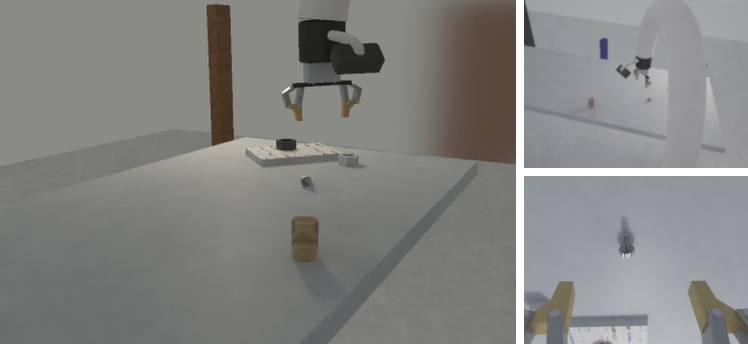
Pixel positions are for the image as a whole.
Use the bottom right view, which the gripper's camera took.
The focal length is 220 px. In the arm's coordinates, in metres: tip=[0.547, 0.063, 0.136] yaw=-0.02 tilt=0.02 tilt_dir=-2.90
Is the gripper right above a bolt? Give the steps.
Bolt: pixel (626, 247)
Going straight down, the gripper lands at: (627, 190)
Offset right in the image ≈ 0.001 m
Offset up in the image ≈ -0.064 m
Image right, in the arm's axes = (cos(yaw), sin(yaw)) = (cos(-0.02), sin(-0.02)) = (1.000, -0.020)
Image up, in the arm's axes = (-sin(yaw), cos(yaw)) = (0.020, 1.000)
Move = offset right * image right + offset up * image up = 0.001 * (1.000, -0.020) + (-0.064) * (0.020, 1.000) = (0.000, -0.064) m
Goal = tip + move = (0.547, 0.063) + (0.000, -0.064) = (0.547, -0.001) m
Distance to move = sqrt(0.000^2 + (-0.064)^2) = 0.064 m
Lined up (within 0.02 m)? 0.064 >= 0.02, so no
